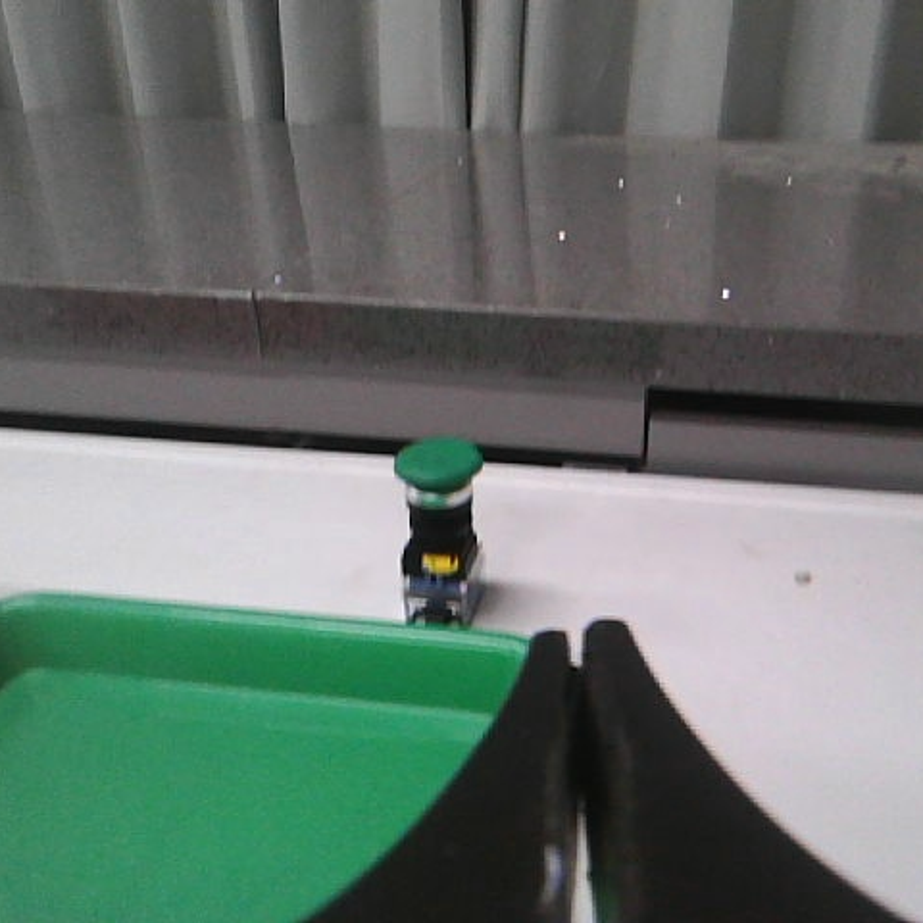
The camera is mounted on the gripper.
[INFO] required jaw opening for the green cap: 1.4 inches.
